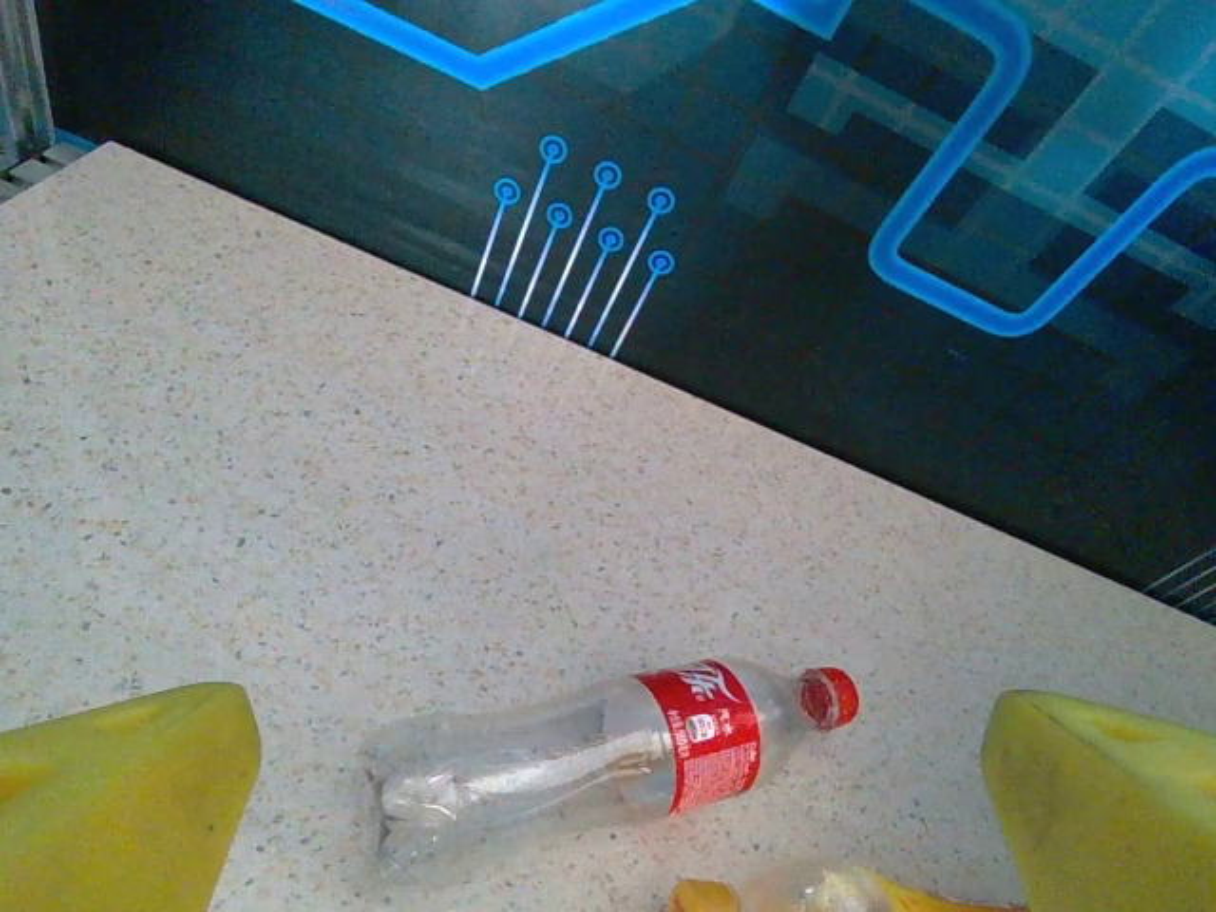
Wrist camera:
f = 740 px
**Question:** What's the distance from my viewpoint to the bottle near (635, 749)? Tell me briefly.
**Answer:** The bottle near (635, 749) has a depth from the camera of 30.3 cm.

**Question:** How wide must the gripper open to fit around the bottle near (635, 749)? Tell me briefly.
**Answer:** The bottle near (635, 749) has a width of 5.9 cm.

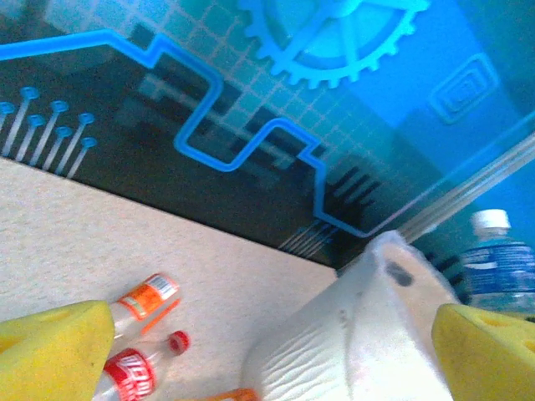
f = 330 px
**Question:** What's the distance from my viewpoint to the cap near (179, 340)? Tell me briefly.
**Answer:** The cap near (179, 340) has a depth from the camera of 44.4 cm.

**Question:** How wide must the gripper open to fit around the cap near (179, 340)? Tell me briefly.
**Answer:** The cap near (179, 340) has a width of 2.6 cm.

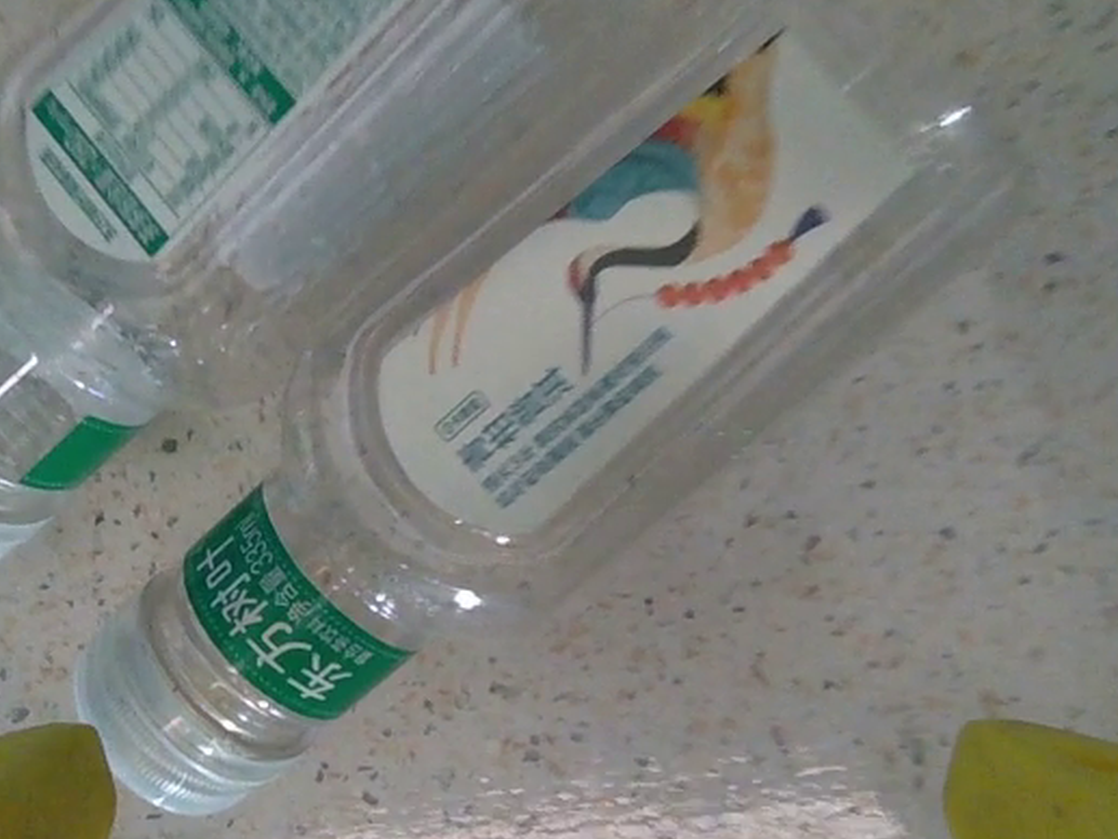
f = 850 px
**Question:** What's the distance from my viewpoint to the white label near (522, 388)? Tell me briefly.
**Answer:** The white label near (522, 388) has a depth from the camera of 11.4 cm.

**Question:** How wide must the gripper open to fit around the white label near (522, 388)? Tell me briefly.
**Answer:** The white label near (522, 388) has a width of 2.9 cm.

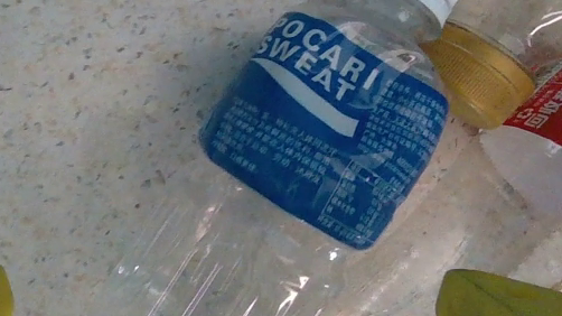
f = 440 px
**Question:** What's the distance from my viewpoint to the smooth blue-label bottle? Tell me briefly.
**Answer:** The smooth blue-label bottle has a depth from the camera of 10.8 cm.

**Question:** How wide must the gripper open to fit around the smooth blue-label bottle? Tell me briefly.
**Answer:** The smooth blue-label bottle has a width of 5.5 cm.

